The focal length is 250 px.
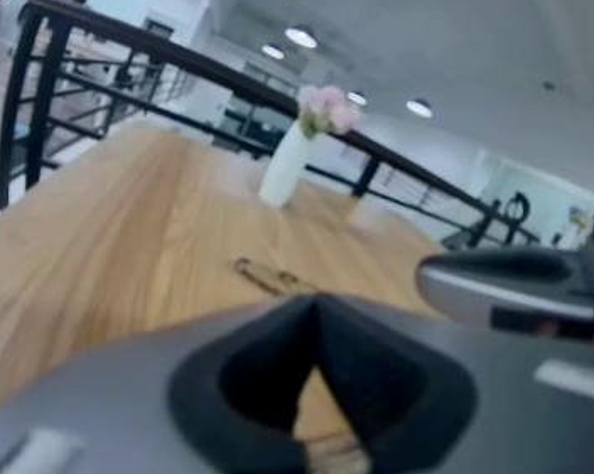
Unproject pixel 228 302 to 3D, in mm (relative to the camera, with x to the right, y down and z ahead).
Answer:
(-77, 76, 292)

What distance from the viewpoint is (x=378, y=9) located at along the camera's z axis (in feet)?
9.681

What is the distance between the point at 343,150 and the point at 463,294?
6.995 meters

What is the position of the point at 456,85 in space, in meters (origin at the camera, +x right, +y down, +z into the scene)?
(3.518, -3.140, 4.256)

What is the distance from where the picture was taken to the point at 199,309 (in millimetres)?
266

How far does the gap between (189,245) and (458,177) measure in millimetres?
6642

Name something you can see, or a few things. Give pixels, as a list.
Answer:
- glasses [262, 275]

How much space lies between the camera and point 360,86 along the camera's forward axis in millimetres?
5719

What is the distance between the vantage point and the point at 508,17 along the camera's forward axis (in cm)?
191.3

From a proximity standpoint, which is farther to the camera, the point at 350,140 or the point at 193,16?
the point at 193,16

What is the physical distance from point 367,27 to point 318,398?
540.1 centimetres

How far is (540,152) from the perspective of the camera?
12.977ft

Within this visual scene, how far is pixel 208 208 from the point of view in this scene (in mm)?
440

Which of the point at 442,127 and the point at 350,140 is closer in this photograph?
the point at 350,140

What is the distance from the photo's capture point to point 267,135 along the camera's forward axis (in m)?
6.483

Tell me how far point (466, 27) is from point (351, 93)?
3531 mm

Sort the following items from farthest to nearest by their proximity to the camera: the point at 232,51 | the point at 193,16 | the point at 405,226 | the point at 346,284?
1. the point at 232,51
2. the point at 193,16
3. the point at 405,226
4. the point at 346,284

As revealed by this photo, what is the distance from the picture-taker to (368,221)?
0.819 m
